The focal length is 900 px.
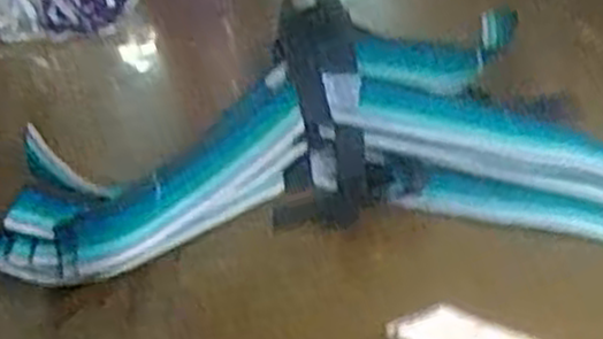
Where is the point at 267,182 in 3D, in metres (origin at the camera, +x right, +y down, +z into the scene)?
(-0.020, 0.008, 0.559)

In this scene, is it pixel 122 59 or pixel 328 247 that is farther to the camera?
pixel 122 59

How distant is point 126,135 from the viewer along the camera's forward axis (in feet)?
2.649

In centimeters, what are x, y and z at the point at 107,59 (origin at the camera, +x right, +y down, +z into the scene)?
(-14.8, -8.3, 71.8)

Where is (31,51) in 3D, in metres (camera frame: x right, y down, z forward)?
(-0.205, -0.089, 0.721)

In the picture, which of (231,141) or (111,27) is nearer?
(231,141)

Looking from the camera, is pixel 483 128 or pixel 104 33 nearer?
pixel 483 128

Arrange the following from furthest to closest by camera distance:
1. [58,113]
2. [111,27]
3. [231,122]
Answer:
[58,113], [111,27], [231,122]

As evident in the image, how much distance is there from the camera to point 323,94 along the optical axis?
0.566m

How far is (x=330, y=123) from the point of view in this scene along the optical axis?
0.564 m

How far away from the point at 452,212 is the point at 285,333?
0.121m

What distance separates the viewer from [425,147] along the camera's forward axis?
546mm

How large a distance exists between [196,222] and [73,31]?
0.774 ft

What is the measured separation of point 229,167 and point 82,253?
0.351 feet

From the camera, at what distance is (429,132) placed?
55.0 centimetres

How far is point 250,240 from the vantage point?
1.759ft

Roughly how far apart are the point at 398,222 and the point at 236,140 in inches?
4.62

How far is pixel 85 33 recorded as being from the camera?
70.1 centimetres

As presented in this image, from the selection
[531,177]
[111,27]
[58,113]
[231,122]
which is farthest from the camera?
[58,113]

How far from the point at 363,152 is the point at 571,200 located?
0.128 metres

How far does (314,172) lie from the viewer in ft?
1.836

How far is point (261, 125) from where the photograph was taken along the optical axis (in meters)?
0.570

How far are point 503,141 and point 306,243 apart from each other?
0.431ft
